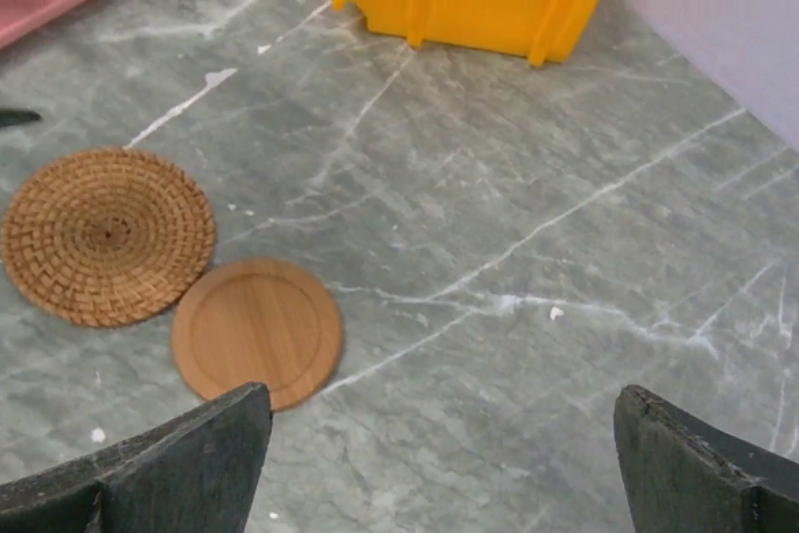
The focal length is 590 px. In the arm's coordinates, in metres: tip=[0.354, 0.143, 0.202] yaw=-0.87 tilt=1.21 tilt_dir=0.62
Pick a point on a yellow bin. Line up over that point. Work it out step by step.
Yellow bin: at (527, 28)
Going straight down, the gripper lands at: (378, 471)
Gap right in the picture ≈ 0.082 m
Gap up in the picture ≈ 0.292 m
Picture right, in the arm's axes = (cos(yaw), sin(yaw)) = (cos(-0.87), sin(-0.87)) = (0.645, -0.764)
Picture up, in the arm's axes = (-sin(yaw), cos(yaw)) = (0.764, 0.645)
Move = gap right · picture right + gap up · picture up = 0.082 · (0.645, -0.764) + 0.292 · (0.764, 0.645) = (0.276, 0.126) m
Goal = tip + move = (0.354, 0.143) + (0.276, 0.126) = (0.630, 0.269) m
Distance to move = √(0.276² + 0.126²) = 0.303 m
Already lined up (within 0.02 m)? 0.303 ≥ 0.02, so no
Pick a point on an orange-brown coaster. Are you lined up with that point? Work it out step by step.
Orange-brown coaster: at (109, 226)
Going straight down, the gripper lands at: (378, 471)
Gap right in the picture ≈ -0.157 m
Gap up in the picture ≈ 0.127 m
Picture right, in the arm's axes = (cos(yaw), sin(yaw)) = (cos(-0.87), sin(-0.87)) = (0.645, -0.764)
Picture up, in the arm's axes = (-sin(yaw), cos(yaw)) = (0.764, 0.645)
Move = gap right · picture right + gap up · picture up = -0.157 · (0.645, -0.764) + 0.127 · (0.764, 0.645) = (-0.004, 0.202) m
Goal = tip + move = (0.354, 0.143) + (-0.004, 0.202) = (0.350, 0.345) m
Distance to move = √((-0.004)² + 0.202²) = 0.202 m
Lined up (within 0.02 m)? 0.202 ≥ 0.02, so no
